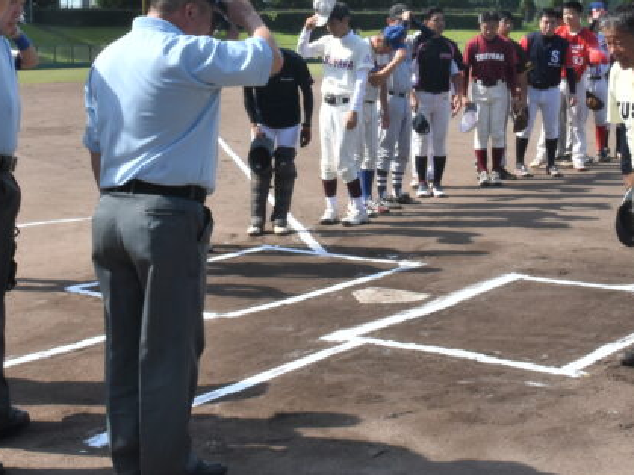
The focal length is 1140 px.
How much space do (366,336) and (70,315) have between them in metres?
2.39

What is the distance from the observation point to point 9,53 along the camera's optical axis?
18.8 feet

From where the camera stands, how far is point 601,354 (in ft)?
23.9

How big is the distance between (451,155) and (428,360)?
12883 millimetres

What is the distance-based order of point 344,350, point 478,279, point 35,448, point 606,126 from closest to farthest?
point 35,448
point 344,350
point 478,279
point 606,126

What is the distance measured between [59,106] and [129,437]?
24733 mm

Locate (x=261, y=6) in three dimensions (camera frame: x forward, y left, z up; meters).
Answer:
(68.04, 3.37, 13.90)

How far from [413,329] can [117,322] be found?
329cm

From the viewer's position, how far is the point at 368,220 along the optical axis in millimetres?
12836

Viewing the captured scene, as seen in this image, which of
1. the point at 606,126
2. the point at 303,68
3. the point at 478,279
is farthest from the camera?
the point at 606,126

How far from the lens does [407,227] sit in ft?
40.4

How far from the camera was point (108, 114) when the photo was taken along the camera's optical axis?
508 centimetres

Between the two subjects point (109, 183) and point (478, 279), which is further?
point (478, 279)

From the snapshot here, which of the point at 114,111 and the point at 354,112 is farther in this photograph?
the point at 354,112

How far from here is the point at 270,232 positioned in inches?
477

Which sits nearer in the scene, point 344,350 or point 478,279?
point 344,350

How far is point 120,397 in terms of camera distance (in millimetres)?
5191

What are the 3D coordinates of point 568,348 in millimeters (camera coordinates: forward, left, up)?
(7447, -1628, -717)

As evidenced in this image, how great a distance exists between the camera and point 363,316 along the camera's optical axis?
8371mm

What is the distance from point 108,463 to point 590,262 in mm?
5860

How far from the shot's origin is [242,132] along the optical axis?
23.4 metres

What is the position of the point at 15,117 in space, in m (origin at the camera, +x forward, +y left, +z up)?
(5.43, 1.44, 0.58)

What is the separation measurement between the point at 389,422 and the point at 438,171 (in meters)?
9.11
